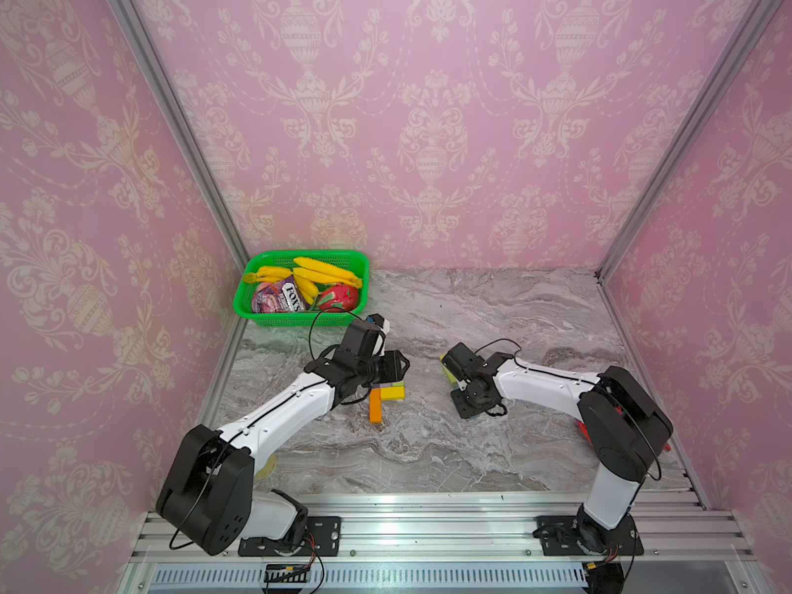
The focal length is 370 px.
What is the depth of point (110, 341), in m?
0.698
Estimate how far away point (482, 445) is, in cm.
87.4
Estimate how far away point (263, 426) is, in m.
0.484
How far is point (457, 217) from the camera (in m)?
1.087
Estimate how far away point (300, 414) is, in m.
0.537
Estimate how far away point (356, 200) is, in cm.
104.5
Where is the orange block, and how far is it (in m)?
(376, 411), 0.923 m
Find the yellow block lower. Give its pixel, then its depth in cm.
(390, 393), 94.5 cm
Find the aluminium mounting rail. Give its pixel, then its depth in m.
(490, 546), 0.745 m
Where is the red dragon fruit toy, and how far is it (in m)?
(340, 298), 1.058 m
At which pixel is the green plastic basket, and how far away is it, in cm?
(357, 263), 114.7 cm
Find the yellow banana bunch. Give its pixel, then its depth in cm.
(306, 273), 110.4 cm
